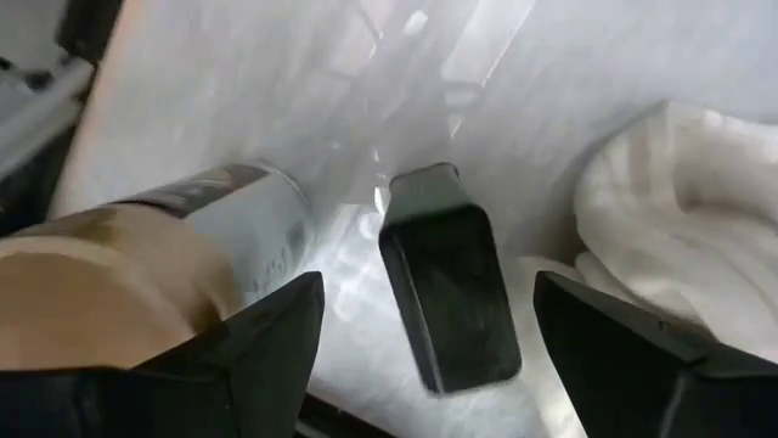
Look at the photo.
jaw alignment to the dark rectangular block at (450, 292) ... right 0.5 centimetres, down 0.2 centimetres
